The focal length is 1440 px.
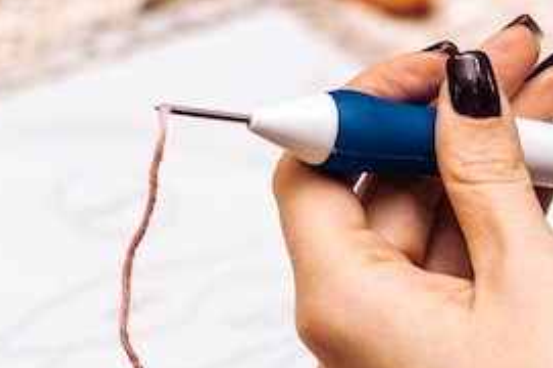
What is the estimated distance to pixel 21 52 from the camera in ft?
2.75

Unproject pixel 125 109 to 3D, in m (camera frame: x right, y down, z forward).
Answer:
(-0.08, -0.04, 0.80)

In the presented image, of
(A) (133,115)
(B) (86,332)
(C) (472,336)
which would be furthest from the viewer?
(A) (133,115)

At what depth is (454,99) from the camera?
477mm

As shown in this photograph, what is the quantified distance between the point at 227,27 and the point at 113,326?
0.25m

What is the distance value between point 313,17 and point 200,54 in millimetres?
81

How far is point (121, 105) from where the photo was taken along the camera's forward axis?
31.5 inches

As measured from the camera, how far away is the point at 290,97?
0.81 m

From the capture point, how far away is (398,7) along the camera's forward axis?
88 centimetres

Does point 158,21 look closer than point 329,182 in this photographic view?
No

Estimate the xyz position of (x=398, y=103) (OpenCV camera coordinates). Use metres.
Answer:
(0.04, -0.03, 0.50)

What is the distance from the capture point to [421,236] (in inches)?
20.3

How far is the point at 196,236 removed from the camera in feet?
2.38

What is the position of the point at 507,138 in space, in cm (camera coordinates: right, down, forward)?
(8, -2, 47)

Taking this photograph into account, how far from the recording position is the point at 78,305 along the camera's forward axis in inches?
26.8

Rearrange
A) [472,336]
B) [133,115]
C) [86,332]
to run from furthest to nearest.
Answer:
[133,115]
[86,332]
[472,336]

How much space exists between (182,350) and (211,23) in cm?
26

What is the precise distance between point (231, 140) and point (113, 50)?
106 millimetres

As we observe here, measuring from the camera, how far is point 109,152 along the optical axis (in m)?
0.77

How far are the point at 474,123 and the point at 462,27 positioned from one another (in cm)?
42

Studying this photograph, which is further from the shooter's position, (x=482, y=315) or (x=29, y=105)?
(x=29, y=105)

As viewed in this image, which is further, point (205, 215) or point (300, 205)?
point (205, 215)
